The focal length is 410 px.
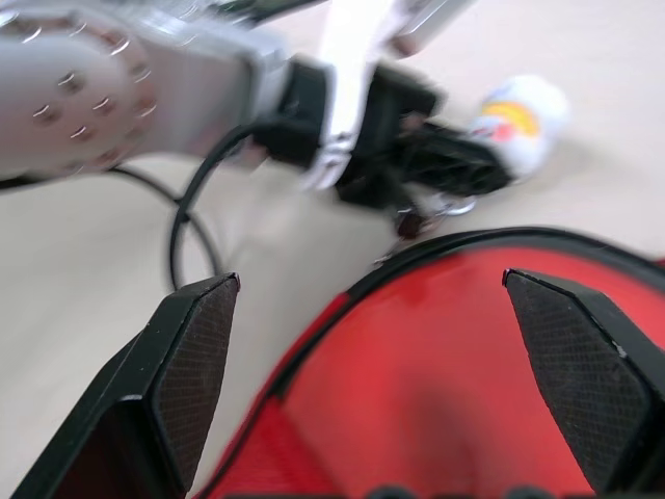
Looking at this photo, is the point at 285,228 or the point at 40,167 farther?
the point at 285,228

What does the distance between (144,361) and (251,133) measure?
0.438 ft

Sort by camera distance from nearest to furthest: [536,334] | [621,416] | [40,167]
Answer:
[621,416], [536,334], [40,167]

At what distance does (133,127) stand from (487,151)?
0.173 metres

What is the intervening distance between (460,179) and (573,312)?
0.504 ft

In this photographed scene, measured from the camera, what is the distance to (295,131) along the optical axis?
17.6 cm

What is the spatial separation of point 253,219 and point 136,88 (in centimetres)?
16.4

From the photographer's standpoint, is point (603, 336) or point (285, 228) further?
point (285, 228)

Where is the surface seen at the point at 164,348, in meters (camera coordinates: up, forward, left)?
(-0.016, 0.066, 0.026)

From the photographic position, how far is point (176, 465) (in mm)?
65

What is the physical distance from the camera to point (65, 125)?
132 mm

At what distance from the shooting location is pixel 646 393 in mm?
58

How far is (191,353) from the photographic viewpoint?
0.237 feet

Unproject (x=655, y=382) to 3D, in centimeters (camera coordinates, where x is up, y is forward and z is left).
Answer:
(-1.9, 5.8, -4.8)

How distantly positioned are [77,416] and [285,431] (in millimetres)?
131

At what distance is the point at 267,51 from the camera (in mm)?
172

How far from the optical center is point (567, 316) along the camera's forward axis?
0.077 metres

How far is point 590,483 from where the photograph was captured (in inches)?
2.75

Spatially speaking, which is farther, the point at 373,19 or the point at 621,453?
the point at 373,19

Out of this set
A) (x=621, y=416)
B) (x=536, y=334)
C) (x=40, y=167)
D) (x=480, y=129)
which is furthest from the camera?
(x=480, y=129)

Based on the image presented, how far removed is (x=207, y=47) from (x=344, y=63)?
5.8 centimetres

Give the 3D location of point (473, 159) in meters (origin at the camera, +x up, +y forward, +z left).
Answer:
(0.045, 0.211, -0.077)

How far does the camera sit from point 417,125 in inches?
7.82
